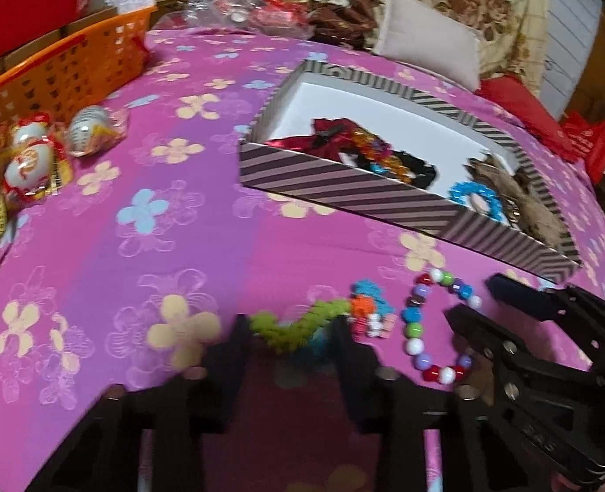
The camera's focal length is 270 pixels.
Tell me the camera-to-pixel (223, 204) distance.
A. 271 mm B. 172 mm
B
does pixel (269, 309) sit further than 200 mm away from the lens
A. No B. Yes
A
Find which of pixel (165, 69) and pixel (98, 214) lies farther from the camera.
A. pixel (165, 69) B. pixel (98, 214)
A
